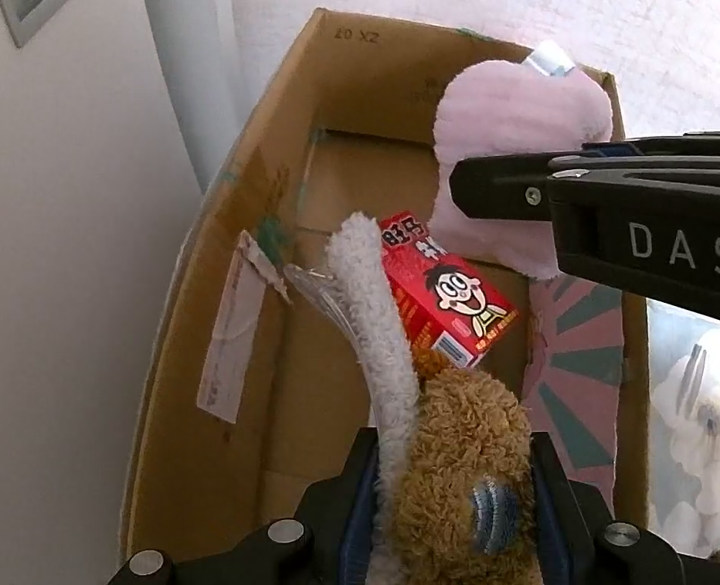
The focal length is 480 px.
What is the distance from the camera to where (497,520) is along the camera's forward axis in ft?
0.302

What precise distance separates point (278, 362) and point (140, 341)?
9.4 centimetres

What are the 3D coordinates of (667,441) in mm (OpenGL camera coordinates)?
(181, -87, -230)

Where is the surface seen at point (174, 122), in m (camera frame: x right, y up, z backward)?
(-0.119, 0.107, -0.269)

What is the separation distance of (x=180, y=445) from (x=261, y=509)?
81mm

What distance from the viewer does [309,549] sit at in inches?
2.93

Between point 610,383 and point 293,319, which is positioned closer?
point 610,383

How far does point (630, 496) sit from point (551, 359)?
88 millimetres

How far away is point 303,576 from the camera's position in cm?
6.9

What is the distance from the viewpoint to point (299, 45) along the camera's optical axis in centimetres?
22.3

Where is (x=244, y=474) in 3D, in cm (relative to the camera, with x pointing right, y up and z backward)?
(-5.6, -8.1, -20.5)

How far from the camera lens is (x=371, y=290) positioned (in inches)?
4.90

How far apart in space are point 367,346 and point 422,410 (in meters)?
0.021

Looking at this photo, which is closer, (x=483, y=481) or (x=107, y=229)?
(x=483, y=481)

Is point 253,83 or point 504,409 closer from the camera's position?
point 504,409

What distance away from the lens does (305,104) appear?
25.7 centimetres

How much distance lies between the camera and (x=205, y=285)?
0.565ft

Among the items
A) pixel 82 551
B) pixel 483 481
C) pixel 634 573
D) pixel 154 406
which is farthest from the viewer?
pixel 82 551

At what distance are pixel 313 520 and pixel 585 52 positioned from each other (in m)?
0.282

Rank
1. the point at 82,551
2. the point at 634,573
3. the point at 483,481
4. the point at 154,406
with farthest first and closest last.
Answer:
the point at 82,551
the point at 154,406
the point at 483,481
the point at 634,573

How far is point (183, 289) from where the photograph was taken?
0.159 meters

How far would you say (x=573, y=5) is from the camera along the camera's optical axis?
21.1 centimetres

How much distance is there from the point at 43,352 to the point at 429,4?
258mm
